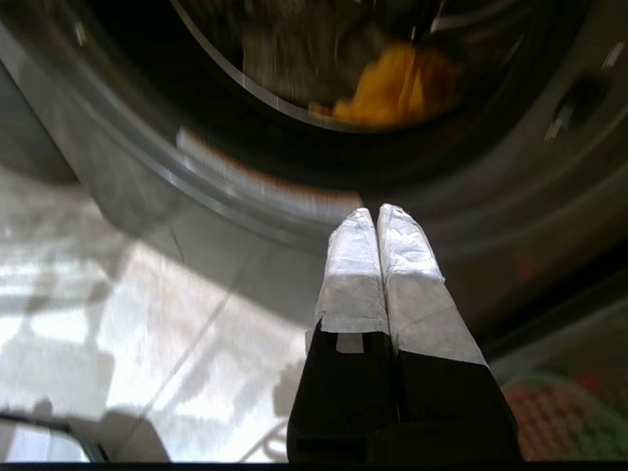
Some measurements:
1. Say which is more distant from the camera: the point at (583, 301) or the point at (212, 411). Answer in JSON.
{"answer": "point at (212, 411)"}
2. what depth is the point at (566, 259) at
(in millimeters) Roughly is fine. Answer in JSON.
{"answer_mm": 338}
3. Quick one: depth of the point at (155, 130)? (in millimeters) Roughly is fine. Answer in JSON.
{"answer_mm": 513}
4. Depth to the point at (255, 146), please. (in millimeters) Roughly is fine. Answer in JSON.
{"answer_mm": 492}
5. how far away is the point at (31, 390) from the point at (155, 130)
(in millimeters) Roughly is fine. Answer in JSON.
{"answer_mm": 485}
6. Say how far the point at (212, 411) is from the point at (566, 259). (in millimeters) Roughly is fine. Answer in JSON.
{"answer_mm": 589}
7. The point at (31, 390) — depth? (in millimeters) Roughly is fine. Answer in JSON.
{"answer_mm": 688}
